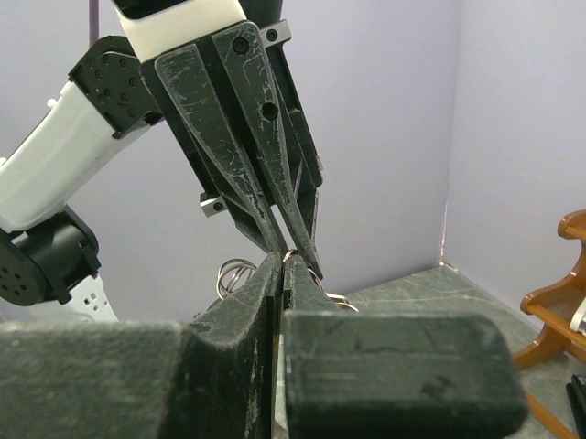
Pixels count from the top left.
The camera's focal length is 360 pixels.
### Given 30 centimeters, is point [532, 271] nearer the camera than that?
No.

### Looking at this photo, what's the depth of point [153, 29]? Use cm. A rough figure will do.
Somewhere near 16 centimeters.

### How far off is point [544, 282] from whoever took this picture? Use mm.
The depth is 724 millimeters.

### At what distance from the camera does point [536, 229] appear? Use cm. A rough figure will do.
Maybe 72 centimeters.

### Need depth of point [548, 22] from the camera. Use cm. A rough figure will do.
Roughly 61 centimeters from the viewpoint.

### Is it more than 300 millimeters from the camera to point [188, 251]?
Yes.

